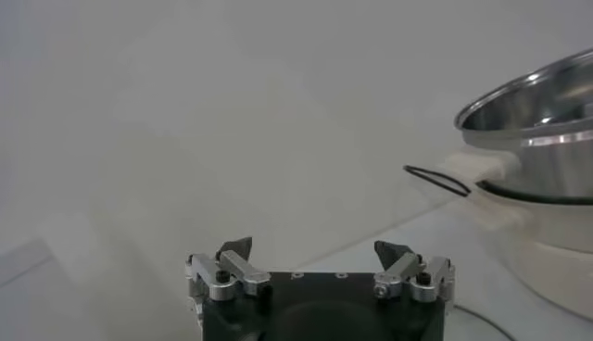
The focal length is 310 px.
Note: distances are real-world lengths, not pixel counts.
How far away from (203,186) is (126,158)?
0.162m

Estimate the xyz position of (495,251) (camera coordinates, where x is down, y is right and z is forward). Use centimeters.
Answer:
(12.5, 30.9, 47.3)

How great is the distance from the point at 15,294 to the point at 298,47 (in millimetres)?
608

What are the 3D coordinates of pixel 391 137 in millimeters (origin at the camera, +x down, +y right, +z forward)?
(-70, 190, 620)

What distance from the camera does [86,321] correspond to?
52.3 centimetres

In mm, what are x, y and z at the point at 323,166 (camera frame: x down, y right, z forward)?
(-11, 53, 630)

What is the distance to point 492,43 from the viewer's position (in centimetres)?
58.2

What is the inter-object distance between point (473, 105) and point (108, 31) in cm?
63.5

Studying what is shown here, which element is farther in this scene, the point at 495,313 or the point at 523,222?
the point at 495,313

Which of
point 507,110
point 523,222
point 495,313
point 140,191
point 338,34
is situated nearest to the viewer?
point 523,222

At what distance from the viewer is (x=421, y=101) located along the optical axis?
0.605 m

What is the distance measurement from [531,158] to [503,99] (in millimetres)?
199

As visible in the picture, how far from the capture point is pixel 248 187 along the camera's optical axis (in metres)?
0.635

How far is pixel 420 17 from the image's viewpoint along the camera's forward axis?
567 millimetres

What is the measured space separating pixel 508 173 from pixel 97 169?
2.267ft

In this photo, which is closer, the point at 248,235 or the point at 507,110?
the point at 507,110

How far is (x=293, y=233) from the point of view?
0.664 metres

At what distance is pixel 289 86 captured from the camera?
59.0 centimetres

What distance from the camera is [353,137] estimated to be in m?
0.618

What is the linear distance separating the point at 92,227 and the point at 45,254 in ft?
0.425

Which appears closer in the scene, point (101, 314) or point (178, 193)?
point (178, 193)

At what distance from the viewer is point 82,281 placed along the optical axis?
2.187 ft

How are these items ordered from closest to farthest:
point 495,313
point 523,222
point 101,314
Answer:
1. point 523,222
2. point 495,313
3. point 101,314
